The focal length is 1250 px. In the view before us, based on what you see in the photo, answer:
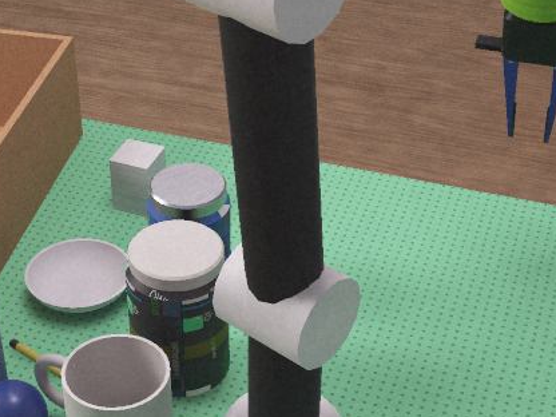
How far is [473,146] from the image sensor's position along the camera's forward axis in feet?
8.219

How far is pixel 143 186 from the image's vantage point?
47.66 inches

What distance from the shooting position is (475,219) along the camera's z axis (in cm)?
123.7

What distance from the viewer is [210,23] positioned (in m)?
2.900

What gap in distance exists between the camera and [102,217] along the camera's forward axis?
1.232 meters

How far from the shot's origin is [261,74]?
0.728m

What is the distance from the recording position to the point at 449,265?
1180 millimetres

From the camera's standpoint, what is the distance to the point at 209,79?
106.32 inches
